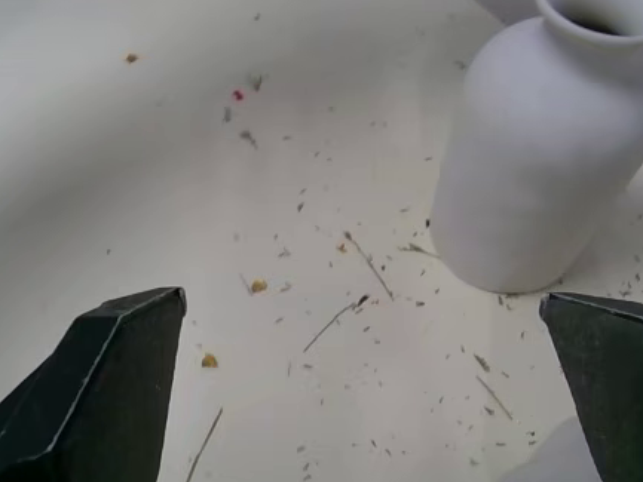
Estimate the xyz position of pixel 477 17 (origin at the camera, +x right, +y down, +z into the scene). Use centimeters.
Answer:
(11.1, -15.9, 41.7)

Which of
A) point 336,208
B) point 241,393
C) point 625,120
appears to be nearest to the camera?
point 625,120

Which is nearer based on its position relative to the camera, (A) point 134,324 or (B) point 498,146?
(A) point 134,324

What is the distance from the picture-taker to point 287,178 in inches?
13.01

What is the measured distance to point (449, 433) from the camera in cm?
25.2

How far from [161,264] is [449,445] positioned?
0.533 feet

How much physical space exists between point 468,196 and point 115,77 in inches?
9.43

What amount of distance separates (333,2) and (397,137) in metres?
0.134

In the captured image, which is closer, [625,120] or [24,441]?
[24,441]

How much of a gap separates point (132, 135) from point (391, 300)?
0.181 meters

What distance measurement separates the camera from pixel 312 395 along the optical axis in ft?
0.854

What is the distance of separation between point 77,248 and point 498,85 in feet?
0.713

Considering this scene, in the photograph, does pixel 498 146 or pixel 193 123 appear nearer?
pixel 498 146

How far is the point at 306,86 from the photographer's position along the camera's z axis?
1.219 feet

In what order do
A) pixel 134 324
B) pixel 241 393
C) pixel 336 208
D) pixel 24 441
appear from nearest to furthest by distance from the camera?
pixel 24 441
pixel 134 324
pixel 241 393
pixel 336 208

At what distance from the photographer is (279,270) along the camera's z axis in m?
0.297

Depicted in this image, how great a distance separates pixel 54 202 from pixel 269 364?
0.502ft

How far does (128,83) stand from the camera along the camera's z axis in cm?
36.8

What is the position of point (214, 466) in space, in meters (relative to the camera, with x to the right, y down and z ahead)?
(-0.044, 0.094, 0.241)

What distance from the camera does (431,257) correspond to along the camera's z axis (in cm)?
30.5

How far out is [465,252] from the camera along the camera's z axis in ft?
0.936

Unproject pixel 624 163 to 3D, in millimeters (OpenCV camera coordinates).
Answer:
(115, -29, 224)

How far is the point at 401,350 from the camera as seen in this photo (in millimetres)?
274
